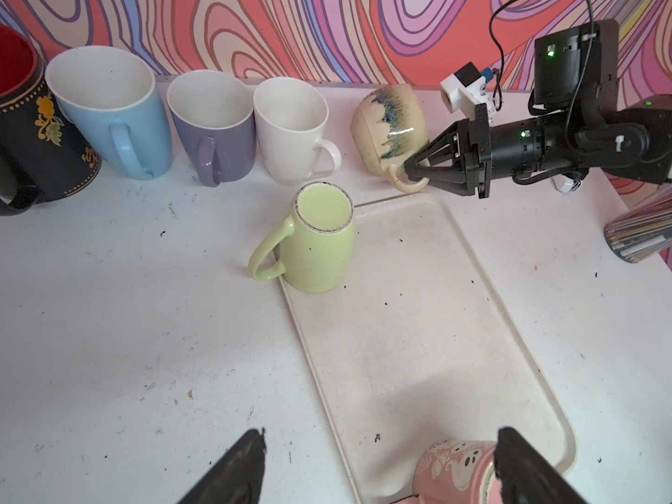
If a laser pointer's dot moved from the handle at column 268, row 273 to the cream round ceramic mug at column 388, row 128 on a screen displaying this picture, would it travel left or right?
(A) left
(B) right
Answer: (B)
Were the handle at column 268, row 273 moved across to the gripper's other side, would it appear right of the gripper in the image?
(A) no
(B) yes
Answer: (B)
